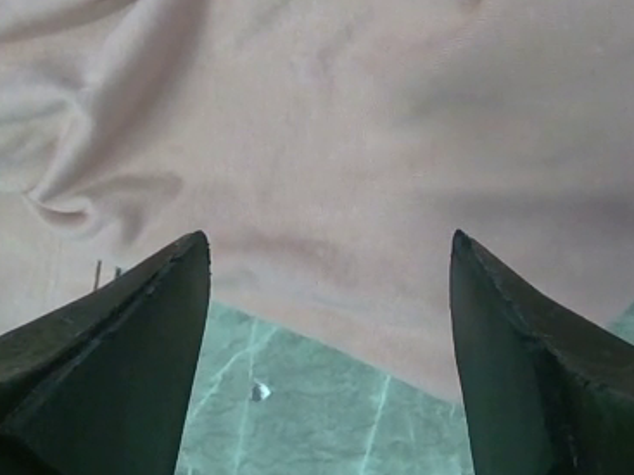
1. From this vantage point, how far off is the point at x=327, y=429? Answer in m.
0.262 metres
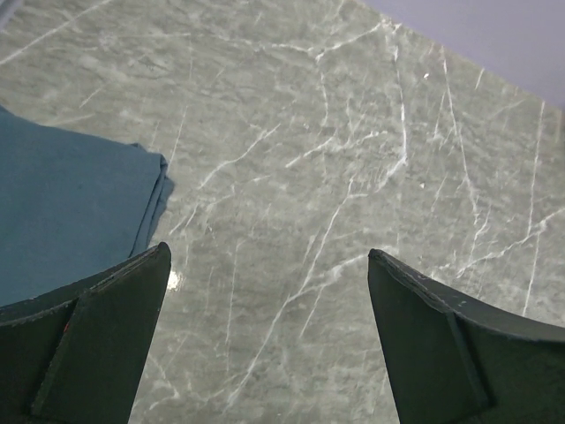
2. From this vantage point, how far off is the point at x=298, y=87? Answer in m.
0.442 metres
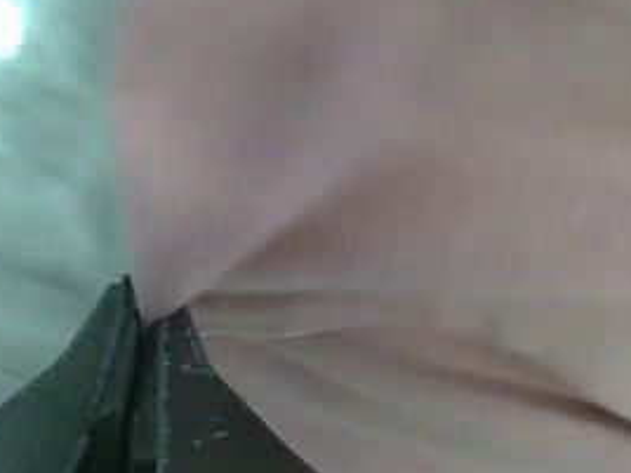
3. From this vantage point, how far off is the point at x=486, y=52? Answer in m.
0.157 metres
